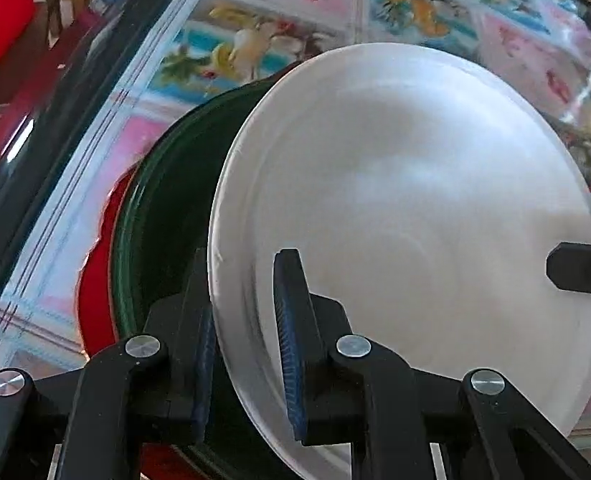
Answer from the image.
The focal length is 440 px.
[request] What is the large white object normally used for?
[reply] It is normally used for holding or serving food.
[request] Under 20 cm from the camera, the dark green dish at pixel (163, 206)? Yes or no?
[reply] yes
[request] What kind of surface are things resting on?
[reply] They are on a surface with a colourful, patterned covering.
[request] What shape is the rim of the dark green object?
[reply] Round and curved
[request] Range to the white plate at pixel (400, 206)? Report lengths in centimeters. Use a full sentence.
[reply] The z-distance from the camera to the white plate at pixel (400, 206) is 17.0 cm.
[request] Range to point (140, 101)? Report lengths in centimeters. Use a full sentence.
[reply] In camera coordinates, point (140, 101) has a depth of 24.6 cm.
